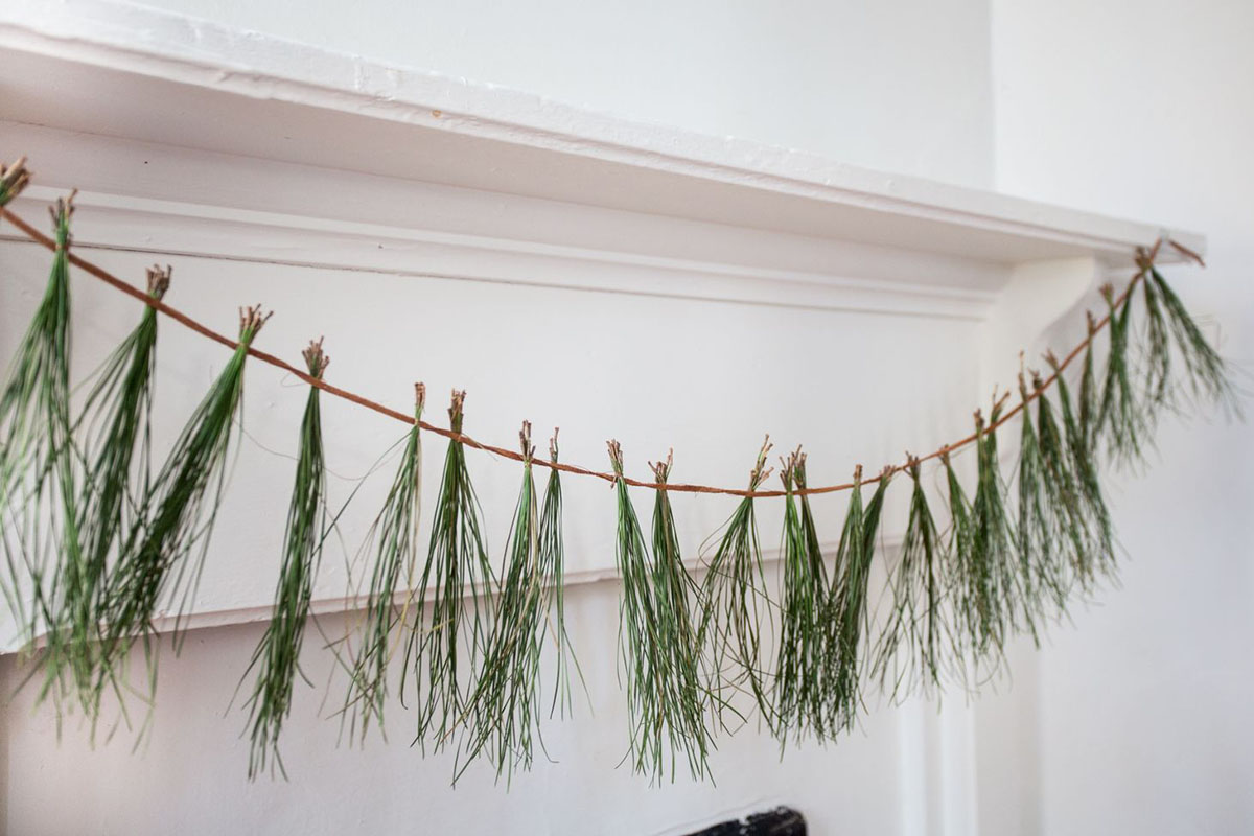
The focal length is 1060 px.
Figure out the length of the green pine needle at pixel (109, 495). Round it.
22 cm
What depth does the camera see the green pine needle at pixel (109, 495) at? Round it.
51 cm
